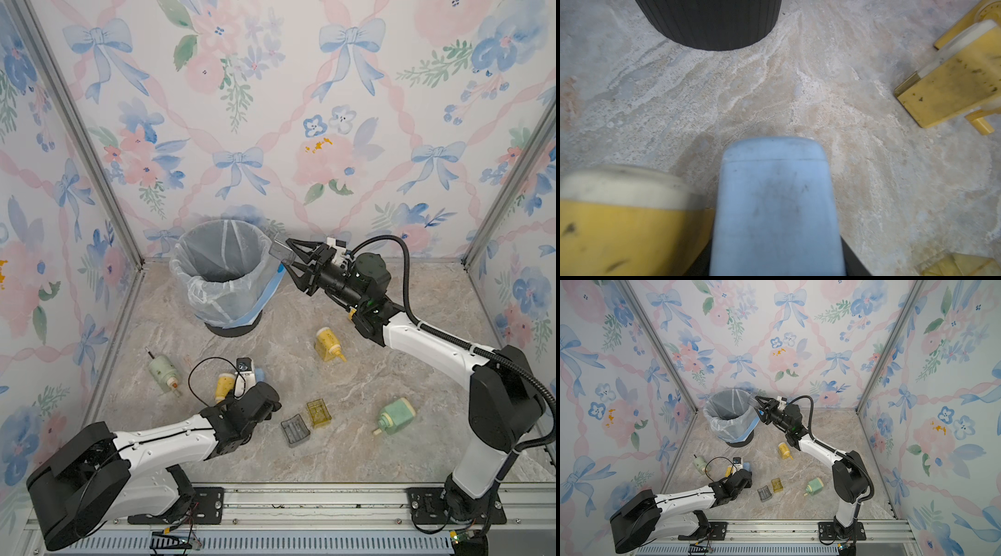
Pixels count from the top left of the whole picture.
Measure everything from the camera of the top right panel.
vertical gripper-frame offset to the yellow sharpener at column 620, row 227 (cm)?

Up: 4.0 centimeters

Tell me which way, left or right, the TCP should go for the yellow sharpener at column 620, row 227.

Left

